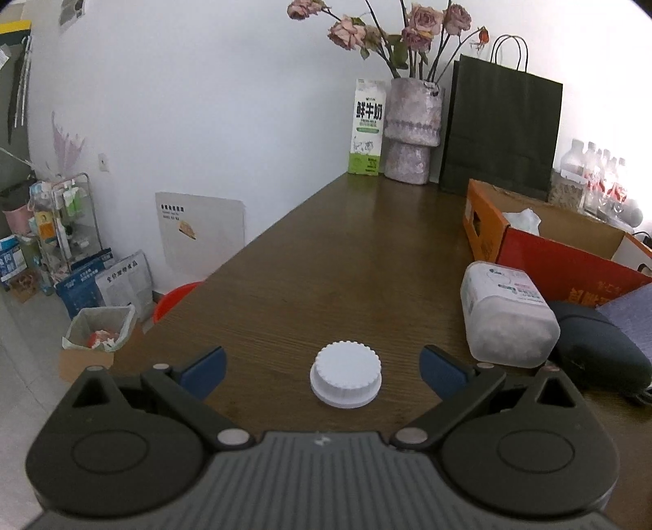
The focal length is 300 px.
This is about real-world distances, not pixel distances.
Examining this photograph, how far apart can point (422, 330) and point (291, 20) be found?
87.8 centimetres

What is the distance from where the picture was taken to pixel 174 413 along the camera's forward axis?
6.7 centimetres

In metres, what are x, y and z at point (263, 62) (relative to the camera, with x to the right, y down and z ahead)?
(-0.174, -0.611, 0.723)

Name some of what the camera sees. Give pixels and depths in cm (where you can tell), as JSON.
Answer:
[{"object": "black paper bag", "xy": [501, 131], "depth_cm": 53.3}, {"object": "milk carton", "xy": [367, 126], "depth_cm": 64.3}, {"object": "dark pouch", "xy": [599, 347]}, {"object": "wooden table", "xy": [346, 245], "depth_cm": 34.4}]

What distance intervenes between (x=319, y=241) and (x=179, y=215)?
0.93m

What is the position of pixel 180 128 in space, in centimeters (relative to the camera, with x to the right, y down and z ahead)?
(-50.4, -50.6, 89.8)

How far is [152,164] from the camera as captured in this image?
100.2 cm

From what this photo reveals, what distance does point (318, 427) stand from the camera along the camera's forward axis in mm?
148

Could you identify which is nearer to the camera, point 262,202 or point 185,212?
point 262,202

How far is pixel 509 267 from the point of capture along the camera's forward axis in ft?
0.74

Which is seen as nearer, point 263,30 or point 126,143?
point 263,30

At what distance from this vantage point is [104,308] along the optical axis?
810mm

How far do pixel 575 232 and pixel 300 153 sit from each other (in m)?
0.72

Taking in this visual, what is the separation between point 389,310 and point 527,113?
0.60m

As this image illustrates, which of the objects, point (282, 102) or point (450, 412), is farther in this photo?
point (282, 102)

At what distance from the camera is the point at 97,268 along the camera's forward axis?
1.15 metres

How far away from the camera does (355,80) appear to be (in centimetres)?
68.4

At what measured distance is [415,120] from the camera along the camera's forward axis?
1.903ft
